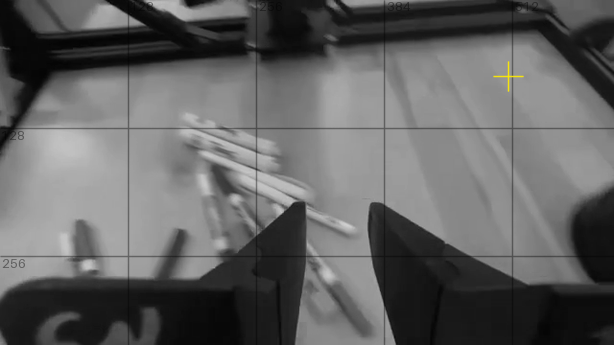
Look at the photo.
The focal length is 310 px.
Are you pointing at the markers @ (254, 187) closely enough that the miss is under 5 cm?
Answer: No.
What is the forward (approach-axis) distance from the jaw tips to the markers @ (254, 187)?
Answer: Approximately 19.5 cm.
